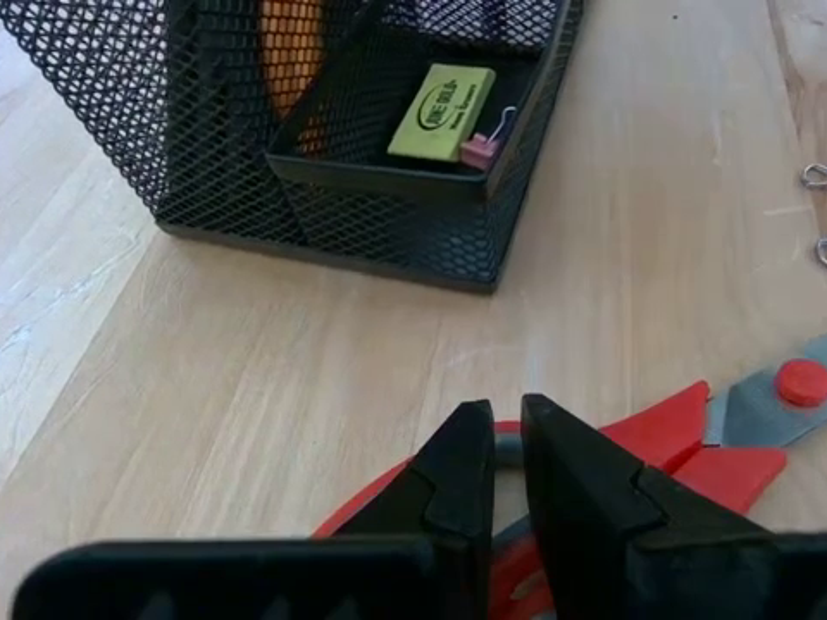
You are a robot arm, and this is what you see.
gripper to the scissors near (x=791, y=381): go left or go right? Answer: Right
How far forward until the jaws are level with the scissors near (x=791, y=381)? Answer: Approx. 1.1 cm
